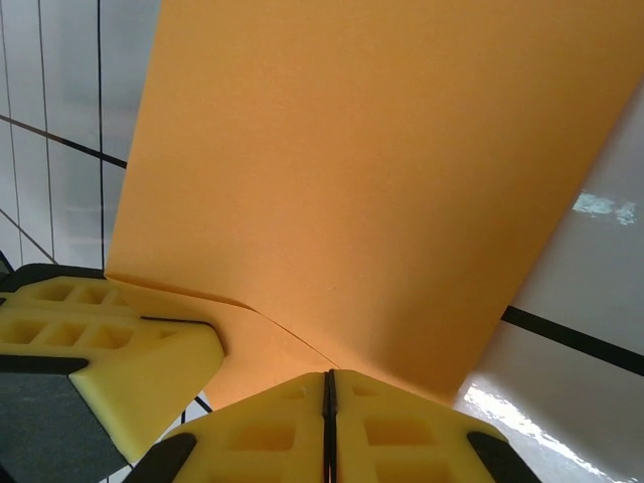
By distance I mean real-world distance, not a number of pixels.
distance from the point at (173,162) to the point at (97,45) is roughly 6 inches
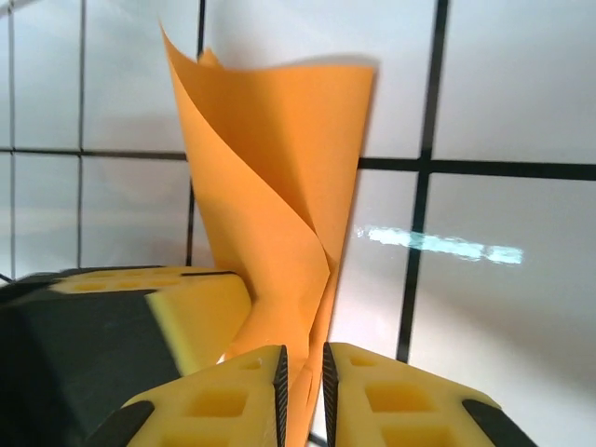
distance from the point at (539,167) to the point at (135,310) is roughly 5 inches
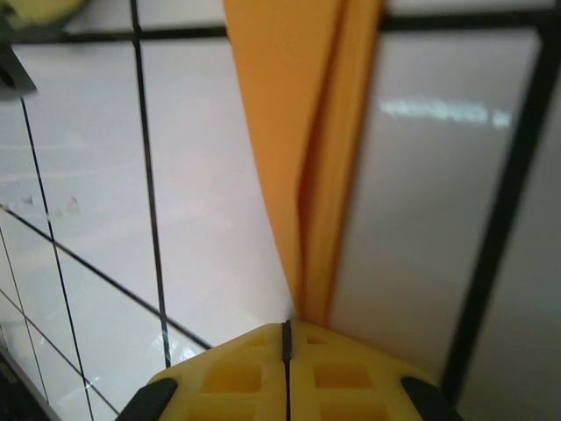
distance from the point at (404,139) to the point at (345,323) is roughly 2 inches
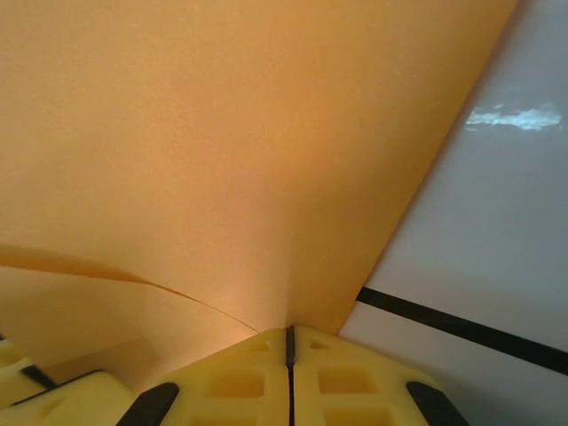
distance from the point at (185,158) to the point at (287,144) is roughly 1 inch
